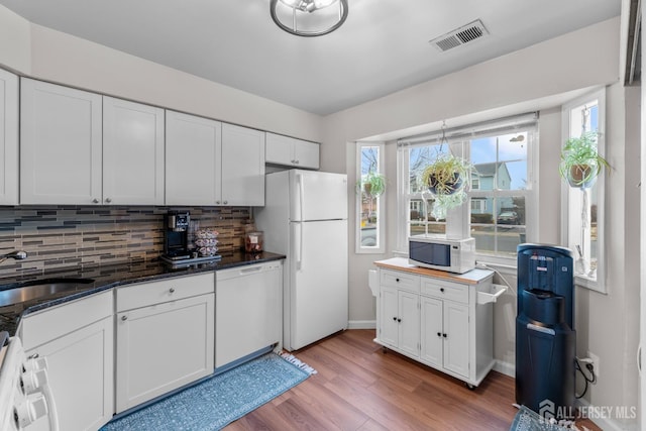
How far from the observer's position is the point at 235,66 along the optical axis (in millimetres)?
2379

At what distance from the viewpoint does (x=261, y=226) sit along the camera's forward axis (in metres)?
3.15

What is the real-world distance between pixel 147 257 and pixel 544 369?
10.4 feet

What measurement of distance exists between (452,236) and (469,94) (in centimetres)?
132

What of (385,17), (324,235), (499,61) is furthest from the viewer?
(324,235)

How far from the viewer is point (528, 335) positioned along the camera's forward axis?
6.45 feet

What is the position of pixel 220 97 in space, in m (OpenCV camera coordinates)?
(-0.97, -1.12, 2.71)

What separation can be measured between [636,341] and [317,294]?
2.30 meters

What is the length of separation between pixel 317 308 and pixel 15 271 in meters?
2.36

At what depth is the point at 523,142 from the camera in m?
2.44

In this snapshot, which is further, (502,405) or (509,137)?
(509,137)

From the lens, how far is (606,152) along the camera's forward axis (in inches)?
72.5

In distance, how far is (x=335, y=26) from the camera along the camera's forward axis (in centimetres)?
152

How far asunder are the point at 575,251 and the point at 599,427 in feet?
3.73

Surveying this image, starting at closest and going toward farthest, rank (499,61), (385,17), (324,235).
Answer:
(385,17)
(499,61)
(324,235)

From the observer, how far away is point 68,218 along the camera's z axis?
2174 millimetres

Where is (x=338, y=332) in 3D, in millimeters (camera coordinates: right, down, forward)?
(179, 1342, 3275)

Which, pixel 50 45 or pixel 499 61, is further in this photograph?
pixel 499 61

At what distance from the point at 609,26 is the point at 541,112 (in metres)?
0.62

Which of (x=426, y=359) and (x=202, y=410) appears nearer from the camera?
(x=202, y=410)

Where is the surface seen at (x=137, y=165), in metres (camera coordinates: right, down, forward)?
(-1.46, -0.40, 2.26)

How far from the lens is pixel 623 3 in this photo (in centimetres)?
120

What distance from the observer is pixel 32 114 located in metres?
1.83
